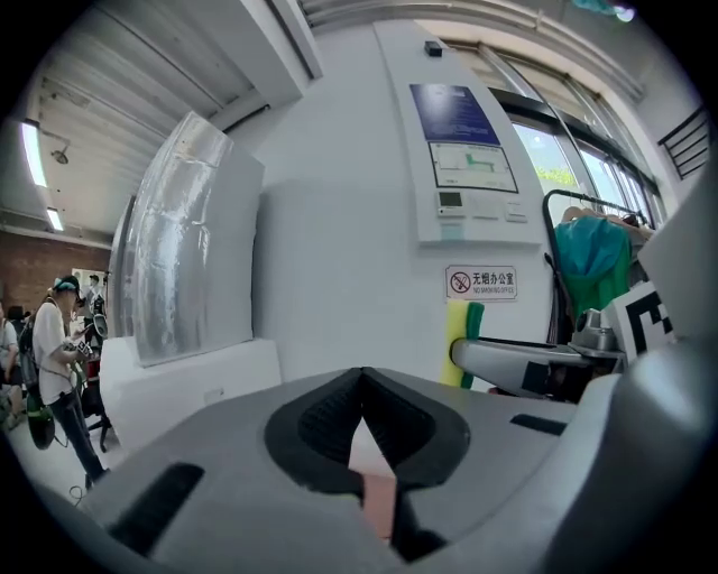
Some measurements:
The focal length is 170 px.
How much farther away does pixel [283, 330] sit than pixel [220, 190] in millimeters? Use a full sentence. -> Along the optical axis, pixel [283, 330] is offset behind pixel [220, 190] by 185 mm.
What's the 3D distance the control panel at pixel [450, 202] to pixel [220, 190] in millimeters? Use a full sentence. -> The direct distance between the control panel at pixel [450, 202] and pixel [220, 190] works out to 703 mm.
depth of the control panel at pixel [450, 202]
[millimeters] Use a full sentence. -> From the lens, the control panel at pixel [450, 202] is about 447 mm away.
